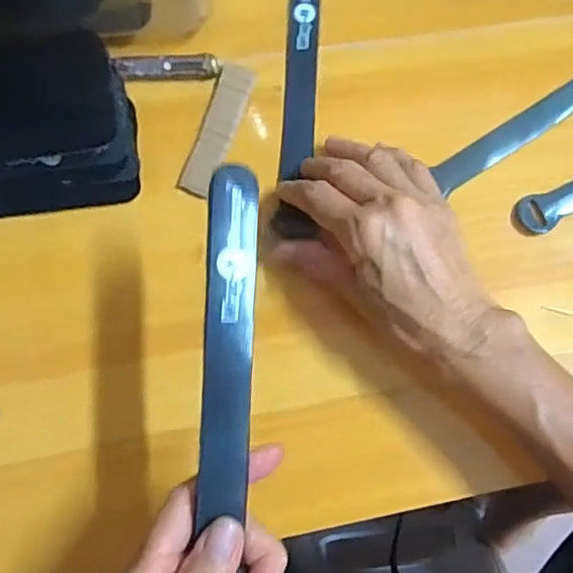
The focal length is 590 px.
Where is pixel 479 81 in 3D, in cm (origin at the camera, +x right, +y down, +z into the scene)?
(13.1, -13.8, 39.3)

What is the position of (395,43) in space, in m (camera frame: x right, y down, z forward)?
(0.076, -0.161, 0.402)

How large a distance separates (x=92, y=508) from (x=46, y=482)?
0.102 ft

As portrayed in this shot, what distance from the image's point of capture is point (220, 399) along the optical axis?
261mm

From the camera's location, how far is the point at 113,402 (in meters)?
0.377

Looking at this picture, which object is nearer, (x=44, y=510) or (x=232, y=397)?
(x=232, y=397)

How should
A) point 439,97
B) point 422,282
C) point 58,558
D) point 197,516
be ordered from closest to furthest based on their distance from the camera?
point 197,516 < point 422,282 < point 58,558 < point 439,97

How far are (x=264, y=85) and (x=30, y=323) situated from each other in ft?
0.673

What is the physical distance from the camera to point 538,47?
0.392m

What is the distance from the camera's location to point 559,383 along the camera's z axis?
0.933ft

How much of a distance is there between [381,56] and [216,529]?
311 millimetres

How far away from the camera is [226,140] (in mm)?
393

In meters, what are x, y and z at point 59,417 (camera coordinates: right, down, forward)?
(-0.130, 0.079, 0.377)

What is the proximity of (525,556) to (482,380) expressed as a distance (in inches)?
18.34

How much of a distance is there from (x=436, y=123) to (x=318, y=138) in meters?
0.079

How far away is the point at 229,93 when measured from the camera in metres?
0.400

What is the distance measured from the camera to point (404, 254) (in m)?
0.300

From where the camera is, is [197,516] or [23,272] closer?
[197,516]

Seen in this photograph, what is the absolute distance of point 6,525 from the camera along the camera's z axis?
0.363m

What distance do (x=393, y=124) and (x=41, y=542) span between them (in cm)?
33.0

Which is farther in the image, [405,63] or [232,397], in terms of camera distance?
[405,63]

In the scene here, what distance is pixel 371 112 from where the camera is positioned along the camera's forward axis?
39.5 centimetres

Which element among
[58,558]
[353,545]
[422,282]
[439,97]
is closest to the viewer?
[422,282]
